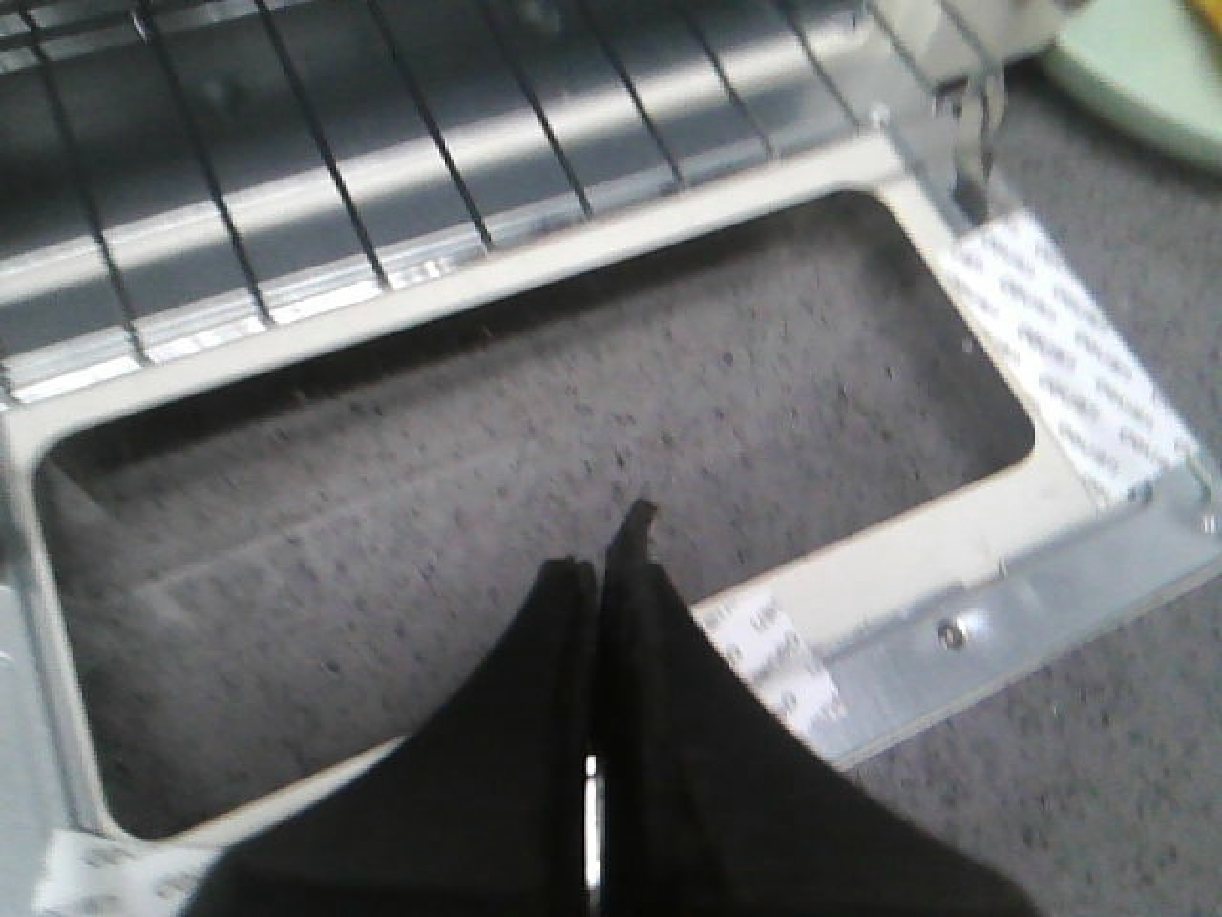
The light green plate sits 34.4cm from the camera.
